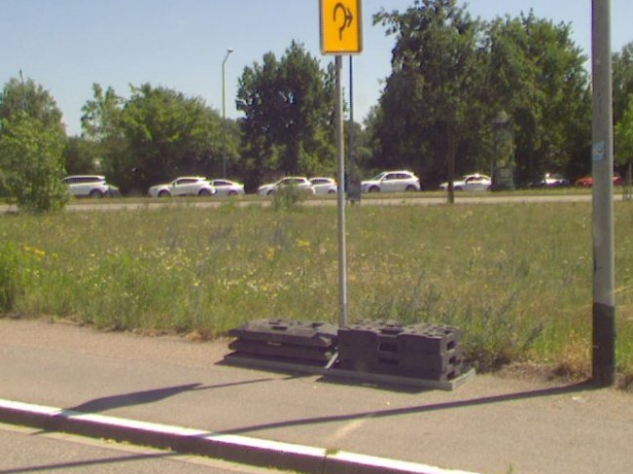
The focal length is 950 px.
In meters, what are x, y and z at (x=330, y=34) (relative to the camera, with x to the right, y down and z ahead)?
(0.09, -1.40, 6.81)

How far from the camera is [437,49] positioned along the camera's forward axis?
44721mm

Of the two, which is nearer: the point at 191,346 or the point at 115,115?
the point at 191,346

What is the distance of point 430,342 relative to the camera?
21.3ft

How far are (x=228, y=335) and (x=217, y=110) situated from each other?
2706 inches

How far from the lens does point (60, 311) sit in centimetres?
959

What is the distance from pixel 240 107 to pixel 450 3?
2646 cm

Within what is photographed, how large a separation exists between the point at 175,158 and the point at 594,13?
229ft

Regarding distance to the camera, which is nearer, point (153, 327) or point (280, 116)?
point (153, 327)

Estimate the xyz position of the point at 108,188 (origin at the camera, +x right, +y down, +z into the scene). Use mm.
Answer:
(-13204, -2970, 59925)

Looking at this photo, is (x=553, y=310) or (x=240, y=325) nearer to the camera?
(x=240, y=325)

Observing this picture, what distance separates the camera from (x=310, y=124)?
71.3m

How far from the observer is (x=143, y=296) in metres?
9.26

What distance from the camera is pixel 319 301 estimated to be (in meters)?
9.11

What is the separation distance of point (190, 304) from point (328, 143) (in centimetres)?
6374

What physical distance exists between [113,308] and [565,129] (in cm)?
7134

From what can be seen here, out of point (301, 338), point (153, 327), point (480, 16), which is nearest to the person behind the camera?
point (301, 338)

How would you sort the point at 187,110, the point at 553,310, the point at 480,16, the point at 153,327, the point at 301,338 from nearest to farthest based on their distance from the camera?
the point at 301,338 < the point at 153,327 < the point at 553,310 < the point at 480,16 < the point at 187,110

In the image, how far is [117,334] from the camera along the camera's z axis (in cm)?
861

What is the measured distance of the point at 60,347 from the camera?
26.9ft

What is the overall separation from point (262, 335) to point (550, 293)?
4.91 m

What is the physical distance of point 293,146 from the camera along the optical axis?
71621 millimetres

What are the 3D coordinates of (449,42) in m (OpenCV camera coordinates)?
(6.14, -8.68, 44.06)
